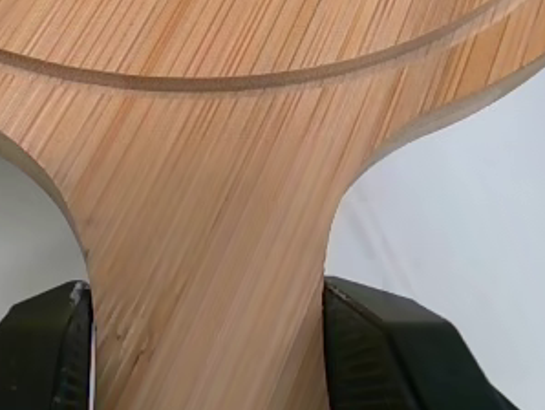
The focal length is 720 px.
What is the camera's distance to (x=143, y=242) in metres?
0.097

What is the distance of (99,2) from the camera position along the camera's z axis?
11.5cm

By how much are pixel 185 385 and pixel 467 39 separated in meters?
0.074

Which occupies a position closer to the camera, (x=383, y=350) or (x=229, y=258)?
(x=383, y=350)

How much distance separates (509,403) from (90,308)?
0.048 metres

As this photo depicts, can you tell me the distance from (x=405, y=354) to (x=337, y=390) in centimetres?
1.9

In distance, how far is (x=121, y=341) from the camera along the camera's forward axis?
0.089 meters

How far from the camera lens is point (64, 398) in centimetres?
6.8

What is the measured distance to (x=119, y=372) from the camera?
0.087m

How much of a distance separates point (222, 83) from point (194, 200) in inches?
0.83

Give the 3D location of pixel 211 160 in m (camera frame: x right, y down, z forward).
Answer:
(-0.009, -0.007, 0.107)

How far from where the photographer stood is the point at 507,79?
0.128 meters

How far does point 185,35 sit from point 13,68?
0.091 feet

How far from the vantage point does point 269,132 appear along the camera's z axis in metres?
0.111

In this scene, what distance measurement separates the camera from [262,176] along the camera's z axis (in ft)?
0.352

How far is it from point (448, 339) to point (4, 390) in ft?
0.145

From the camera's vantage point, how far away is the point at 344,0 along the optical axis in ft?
0.402

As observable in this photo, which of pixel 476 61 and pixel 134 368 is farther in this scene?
pixel 476 61

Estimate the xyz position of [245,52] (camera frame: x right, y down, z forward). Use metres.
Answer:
(-0.005, -0.024, 0.115)

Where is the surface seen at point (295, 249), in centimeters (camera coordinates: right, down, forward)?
(0.3, 0.6, 10.2)
